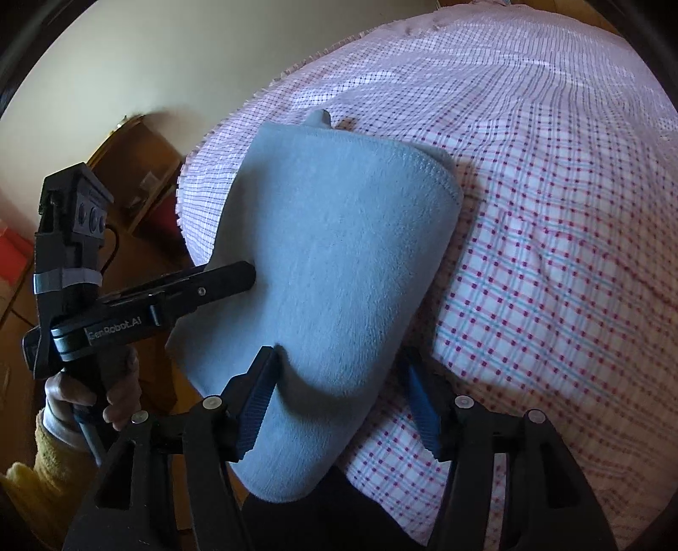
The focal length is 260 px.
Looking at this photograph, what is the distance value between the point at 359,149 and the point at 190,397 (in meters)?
1.048

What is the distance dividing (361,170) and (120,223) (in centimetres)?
124.1

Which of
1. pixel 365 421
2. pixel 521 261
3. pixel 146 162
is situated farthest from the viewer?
pixel 146 162

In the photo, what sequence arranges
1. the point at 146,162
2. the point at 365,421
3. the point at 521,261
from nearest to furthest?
the point at 521,261
the point at 365,421
the point at 146,162

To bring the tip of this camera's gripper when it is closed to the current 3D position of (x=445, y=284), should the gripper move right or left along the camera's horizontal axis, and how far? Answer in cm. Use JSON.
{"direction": "right", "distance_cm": 4.4}

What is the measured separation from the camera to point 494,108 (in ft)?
0.386

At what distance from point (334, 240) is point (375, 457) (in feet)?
0.325

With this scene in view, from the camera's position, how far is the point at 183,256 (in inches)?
45.15

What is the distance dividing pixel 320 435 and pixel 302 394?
0.067 ft

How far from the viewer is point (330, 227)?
11.0 centimetres

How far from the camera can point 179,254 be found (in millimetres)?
1133

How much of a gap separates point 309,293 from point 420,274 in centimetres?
4.7

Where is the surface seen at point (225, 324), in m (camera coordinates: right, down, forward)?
(-0.071, 0.025, 0.152)

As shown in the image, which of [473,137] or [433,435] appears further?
[473,137]

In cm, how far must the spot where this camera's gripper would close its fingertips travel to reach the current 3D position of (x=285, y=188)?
9.4

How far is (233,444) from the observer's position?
61 mm

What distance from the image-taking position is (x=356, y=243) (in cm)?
10.1

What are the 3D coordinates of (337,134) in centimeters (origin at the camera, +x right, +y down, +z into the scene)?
(0.0, -7.4, 11.4)

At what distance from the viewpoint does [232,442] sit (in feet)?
0.202

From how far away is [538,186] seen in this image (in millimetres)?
85

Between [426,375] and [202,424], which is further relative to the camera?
[426,375]

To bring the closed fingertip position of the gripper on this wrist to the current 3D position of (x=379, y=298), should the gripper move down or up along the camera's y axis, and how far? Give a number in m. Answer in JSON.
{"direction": "up", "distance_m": 0.031}

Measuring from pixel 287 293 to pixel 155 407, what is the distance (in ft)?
3.536

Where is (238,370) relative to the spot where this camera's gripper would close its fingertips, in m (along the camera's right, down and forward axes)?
(-0.057, 0.013, 0.006)

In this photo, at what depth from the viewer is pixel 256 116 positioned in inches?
12.41

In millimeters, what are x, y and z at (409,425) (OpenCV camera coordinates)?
(30, 59, 95)
